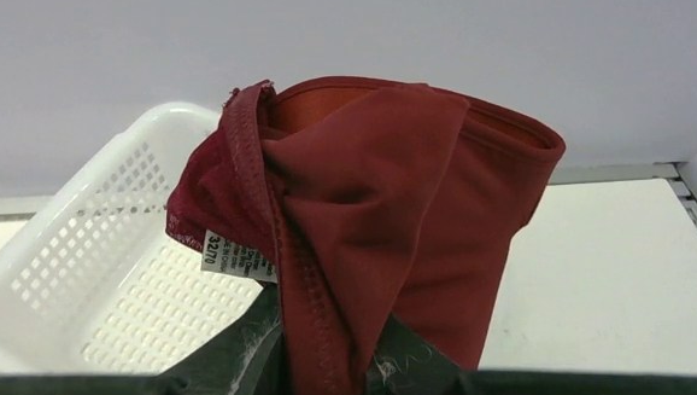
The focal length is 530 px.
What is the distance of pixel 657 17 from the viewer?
0.469 meters

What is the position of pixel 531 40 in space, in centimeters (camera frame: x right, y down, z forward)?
(15.9, -13.6, 46.7)

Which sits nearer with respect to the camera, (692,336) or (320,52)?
(320,52)

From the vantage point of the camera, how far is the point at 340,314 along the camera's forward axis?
9.7 centimetres

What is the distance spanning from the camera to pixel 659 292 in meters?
0.555

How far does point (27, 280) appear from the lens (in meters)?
0.379

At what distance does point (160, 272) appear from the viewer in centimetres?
48.3

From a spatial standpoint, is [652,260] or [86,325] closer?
[86,325]

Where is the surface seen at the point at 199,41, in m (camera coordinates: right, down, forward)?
(-0.117, -0.122, 0.412)

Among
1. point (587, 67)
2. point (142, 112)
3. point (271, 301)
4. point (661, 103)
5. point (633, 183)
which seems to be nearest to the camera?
point (271, 301)

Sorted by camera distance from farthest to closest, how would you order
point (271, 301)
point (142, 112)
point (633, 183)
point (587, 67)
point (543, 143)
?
point (633, 183) > point (587, 67) > point (142, 112) > point (543, 143) > point (271, 301)

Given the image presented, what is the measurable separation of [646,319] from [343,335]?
1.786 ft

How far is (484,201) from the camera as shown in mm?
174

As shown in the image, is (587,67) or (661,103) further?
(661,103)

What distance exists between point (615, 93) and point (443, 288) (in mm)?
474

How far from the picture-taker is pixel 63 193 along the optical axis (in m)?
0.405

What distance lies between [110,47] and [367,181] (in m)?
0.371

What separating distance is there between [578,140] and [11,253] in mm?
569

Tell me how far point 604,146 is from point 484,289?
20.69 inches

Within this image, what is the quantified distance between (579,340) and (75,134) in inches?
20.29

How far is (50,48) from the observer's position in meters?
0.393

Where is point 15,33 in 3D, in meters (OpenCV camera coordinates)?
(-0.246, -0.121, 0.378)

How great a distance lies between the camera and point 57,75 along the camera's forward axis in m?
0.415
